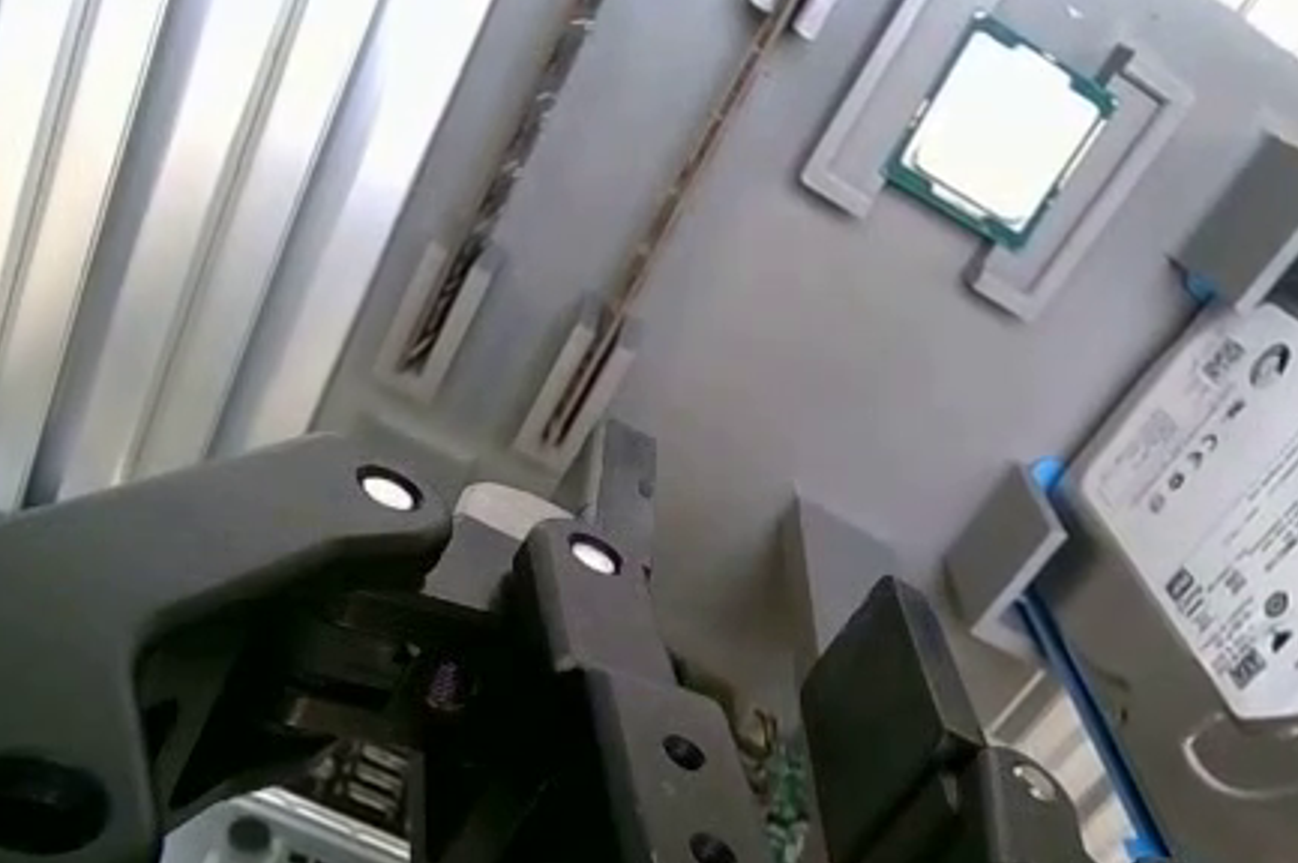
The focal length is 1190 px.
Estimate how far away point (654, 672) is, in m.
0.099
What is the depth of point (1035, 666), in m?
0.338
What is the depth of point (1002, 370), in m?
0.292
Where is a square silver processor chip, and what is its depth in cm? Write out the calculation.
Location: (1008, 121)
Opposite edges: (932, 95), (1065, 176)
Apparent size = sqrt((1065 - 932)^2 + (176 - 95)^2) = 156 px
Real size: about 3.5 cm
Depth = focal length * real size / apparent size = 1190 * 3.5 / 156 = 26.7 cm
